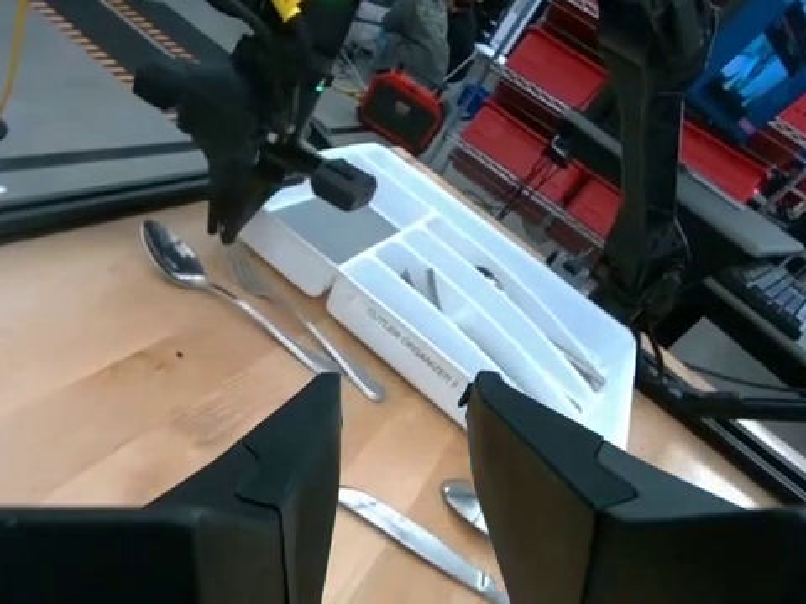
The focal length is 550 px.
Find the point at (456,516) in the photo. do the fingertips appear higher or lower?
higher

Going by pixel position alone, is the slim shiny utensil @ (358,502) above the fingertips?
no

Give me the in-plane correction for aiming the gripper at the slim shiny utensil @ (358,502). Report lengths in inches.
left 0.3 inches, down 6.6 inches

